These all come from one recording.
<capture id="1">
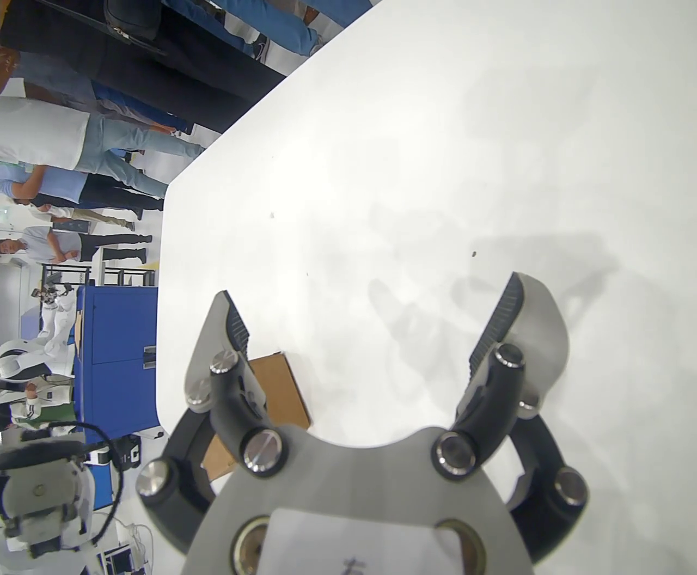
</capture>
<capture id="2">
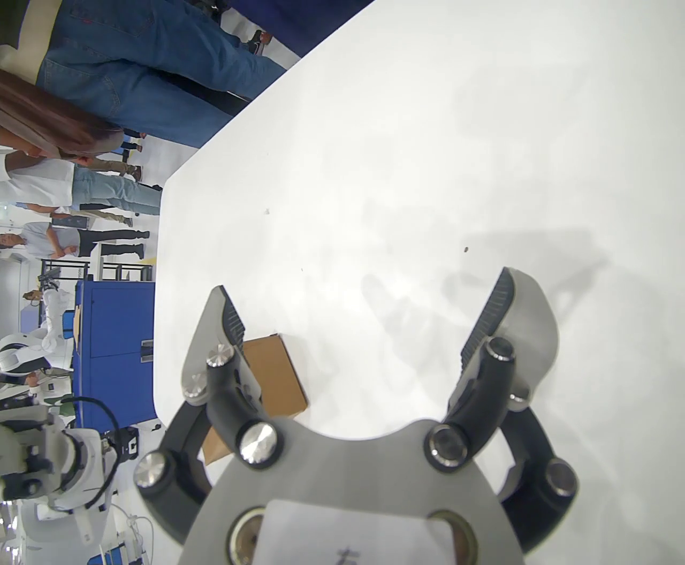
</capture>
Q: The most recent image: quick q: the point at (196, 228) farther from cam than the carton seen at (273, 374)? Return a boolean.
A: true
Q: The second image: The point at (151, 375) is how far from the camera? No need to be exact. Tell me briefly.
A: 105 cm from the camera.
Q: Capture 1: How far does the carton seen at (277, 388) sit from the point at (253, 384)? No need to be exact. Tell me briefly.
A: roughly 20 cm
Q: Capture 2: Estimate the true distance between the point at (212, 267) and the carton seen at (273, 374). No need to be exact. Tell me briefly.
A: Just about 26 cm.
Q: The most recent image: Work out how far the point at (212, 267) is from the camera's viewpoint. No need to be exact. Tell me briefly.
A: Estimated at 43 cm.
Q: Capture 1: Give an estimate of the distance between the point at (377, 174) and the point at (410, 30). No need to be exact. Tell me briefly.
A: Somewhere around 12 cm.
